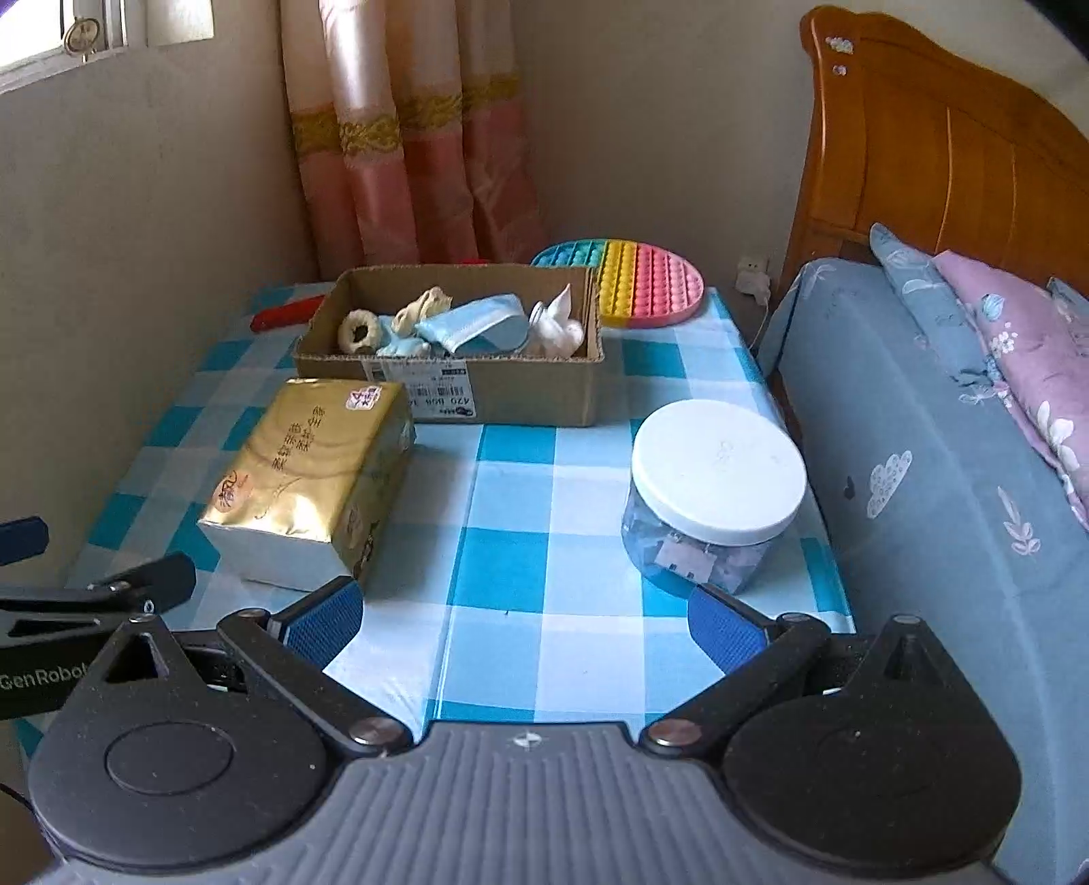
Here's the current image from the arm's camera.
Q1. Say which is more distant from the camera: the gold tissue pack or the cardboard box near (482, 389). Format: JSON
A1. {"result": "cardboard box"}

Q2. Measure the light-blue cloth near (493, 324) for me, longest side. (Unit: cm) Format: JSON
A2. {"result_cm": 7.4}

